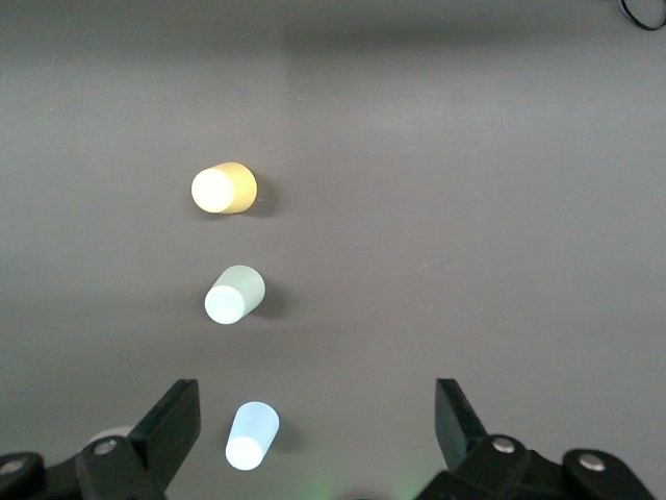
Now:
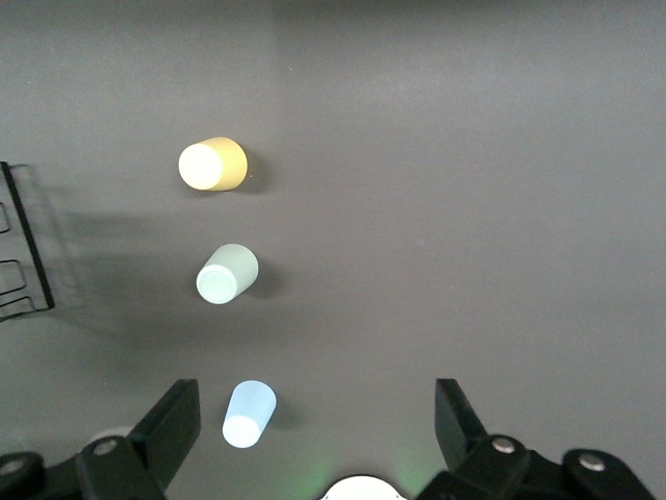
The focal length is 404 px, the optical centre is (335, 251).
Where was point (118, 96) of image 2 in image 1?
[134, 122]
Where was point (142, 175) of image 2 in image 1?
[154, 197]
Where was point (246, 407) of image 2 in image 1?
[249, 428]
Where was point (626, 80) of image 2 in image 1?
[621, 113]
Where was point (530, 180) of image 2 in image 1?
[530, 207]
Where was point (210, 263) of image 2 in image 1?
[219, 283]
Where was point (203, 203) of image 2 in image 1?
[213, 225]
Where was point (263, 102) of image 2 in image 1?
[274, 130]
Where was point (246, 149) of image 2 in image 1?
[256, 174]
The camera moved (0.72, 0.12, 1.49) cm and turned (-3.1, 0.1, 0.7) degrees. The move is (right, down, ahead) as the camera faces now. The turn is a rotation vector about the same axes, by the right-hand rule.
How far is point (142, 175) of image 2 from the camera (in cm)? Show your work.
In image 1: (154, 197)
Lens distortion: small
Corrected for the turn = (154, 197) rotated by (3.1, -0.1, -0.7) degrees = (151, 177)
Parallax in x = 151 - 142 = 9 px, too small to triangulate
Depth by eye ~ 59.5 cm
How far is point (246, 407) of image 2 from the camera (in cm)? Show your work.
In image 1: (249, 428)
Lens distortion: small
Corrected for the turn = (249, 428) rotated by (3.1, -0.1, -0.7) degrees = (252, 404)
Parallax in x = 252 - 246 = 6 px, too small to triangulate
Depth by eye ~ 61.9 cm
